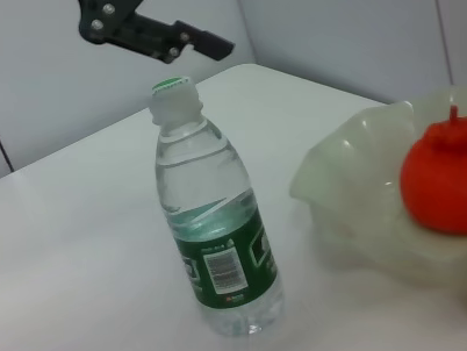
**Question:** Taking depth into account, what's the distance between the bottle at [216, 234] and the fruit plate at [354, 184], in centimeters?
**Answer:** ~16.4 cm

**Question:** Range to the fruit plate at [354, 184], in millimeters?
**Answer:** 556 mm.

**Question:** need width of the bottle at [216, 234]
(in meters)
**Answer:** Approximately 0.059 m.

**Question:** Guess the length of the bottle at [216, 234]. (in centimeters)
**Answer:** Approximately 18.0 cm.

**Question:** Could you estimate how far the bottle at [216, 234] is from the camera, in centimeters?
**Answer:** About 43.8 cm from the camera.

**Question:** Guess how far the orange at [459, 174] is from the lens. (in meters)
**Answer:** I'd say 0.483 m.

